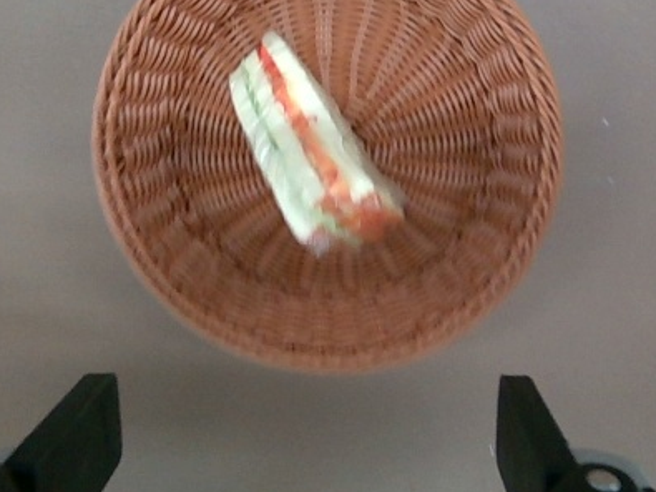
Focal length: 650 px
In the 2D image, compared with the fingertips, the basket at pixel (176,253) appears higher.
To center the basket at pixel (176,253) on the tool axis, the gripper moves 11.3 cm left and 4.5 cm down.
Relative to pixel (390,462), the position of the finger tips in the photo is higher.
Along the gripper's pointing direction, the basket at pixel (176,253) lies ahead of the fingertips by 27.4 cm.
